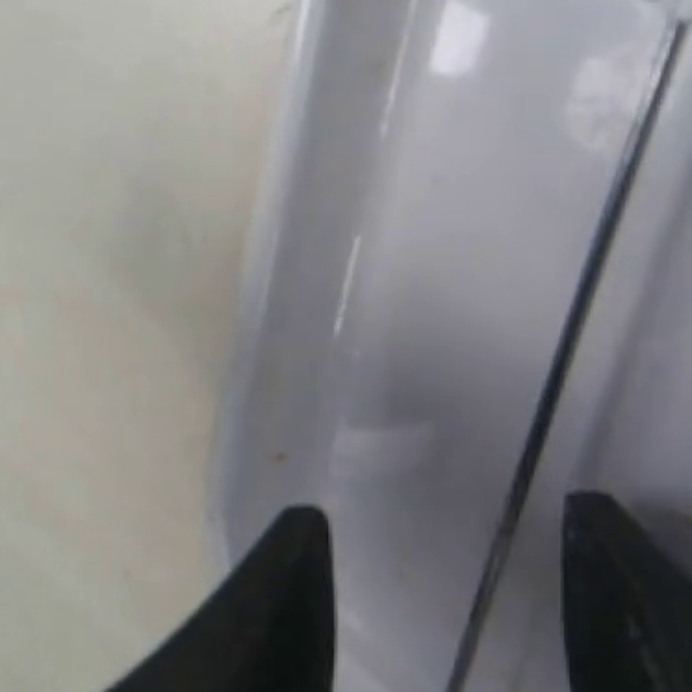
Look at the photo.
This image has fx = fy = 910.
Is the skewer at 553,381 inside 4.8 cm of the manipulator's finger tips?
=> yes
